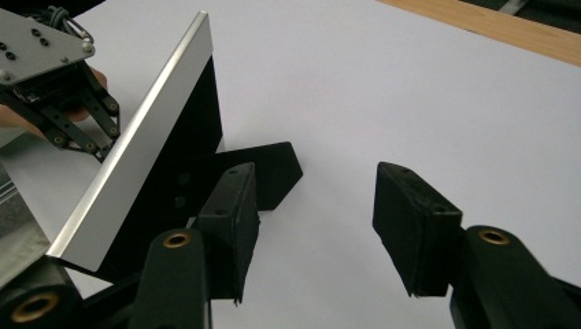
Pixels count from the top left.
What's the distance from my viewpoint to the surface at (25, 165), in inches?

The estimated depth of the surface at (25, 165) from the camera is 13.5 inches.

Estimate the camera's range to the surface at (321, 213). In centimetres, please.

The surface at (321, 213) sits 27.1 centimetres from the camera.

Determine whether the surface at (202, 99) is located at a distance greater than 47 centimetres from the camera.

no

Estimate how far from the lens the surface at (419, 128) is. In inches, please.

From where the picture was taken, the surface at (419, 128) is about 12.2 inches away.

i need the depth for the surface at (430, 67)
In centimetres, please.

The range from the camera to the surface at (430, 67) is 35.3 centimetres.

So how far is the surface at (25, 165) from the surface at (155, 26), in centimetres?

The distance of the surface at (25, 165) from the surface at (155, 26) is about 26.6 centimetres.

